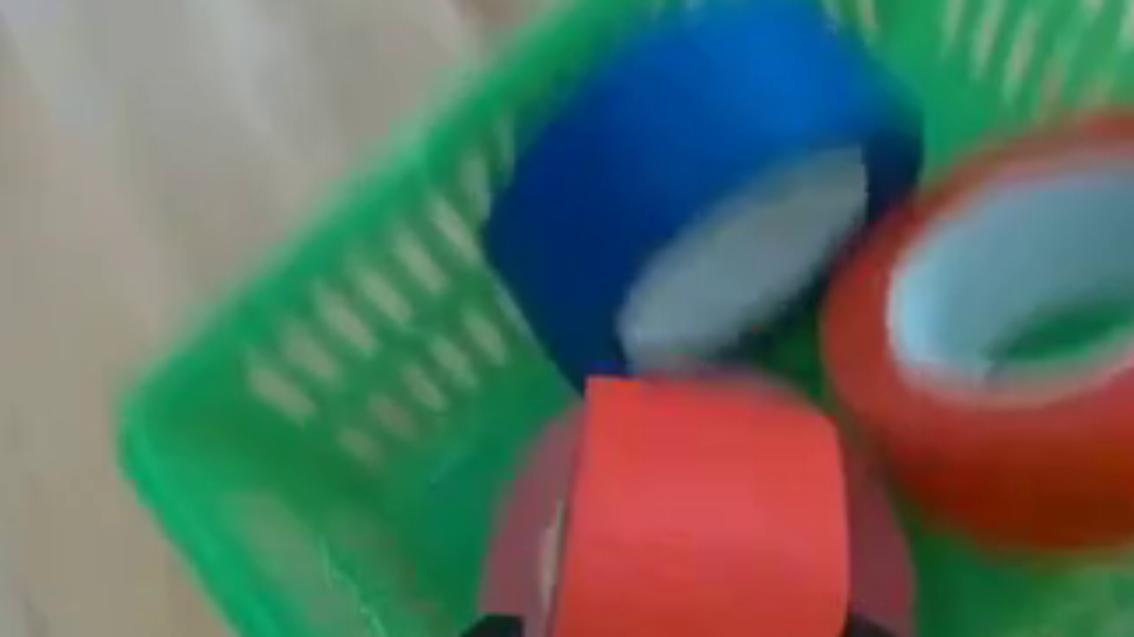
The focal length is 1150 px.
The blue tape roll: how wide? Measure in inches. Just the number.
2
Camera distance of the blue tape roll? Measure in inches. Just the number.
6
